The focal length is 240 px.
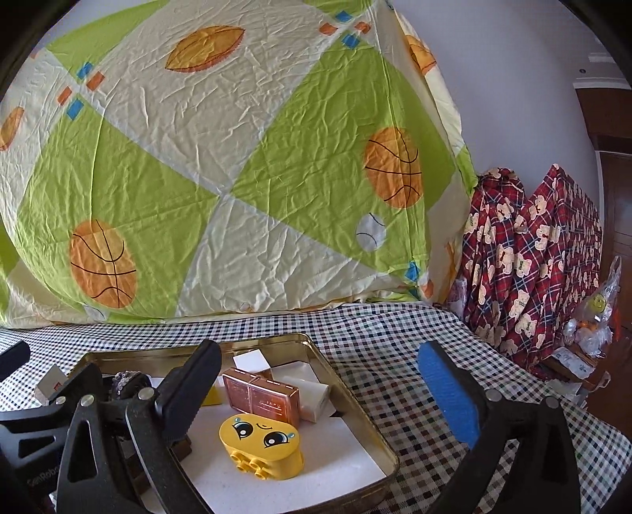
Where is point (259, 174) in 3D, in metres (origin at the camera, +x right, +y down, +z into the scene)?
(-0.092, -0.152, 0.349)

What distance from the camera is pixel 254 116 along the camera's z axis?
1.058ft

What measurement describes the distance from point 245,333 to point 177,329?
0.428ft

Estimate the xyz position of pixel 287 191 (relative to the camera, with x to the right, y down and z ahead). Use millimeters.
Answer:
(-49, -127, 369)

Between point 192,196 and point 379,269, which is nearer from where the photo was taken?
point 192,196

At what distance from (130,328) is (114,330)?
0.126 feet

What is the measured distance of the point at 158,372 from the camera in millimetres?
220

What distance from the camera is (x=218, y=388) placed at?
20.6 centimetres

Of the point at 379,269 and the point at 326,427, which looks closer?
the point at 326,427

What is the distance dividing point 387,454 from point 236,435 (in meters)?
0.106

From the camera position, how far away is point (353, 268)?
0.433m

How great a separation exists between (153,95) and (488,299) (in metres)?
0.778

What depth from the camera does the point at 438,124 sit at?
1.448ft

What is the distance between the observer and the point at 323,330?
366 mm

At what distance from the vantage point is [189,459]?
134mm

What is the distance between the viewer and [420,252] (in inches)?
17.90

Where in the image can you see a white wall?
[514, 79]

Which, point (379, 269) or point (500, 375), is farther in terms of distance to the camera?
point (379, 269)
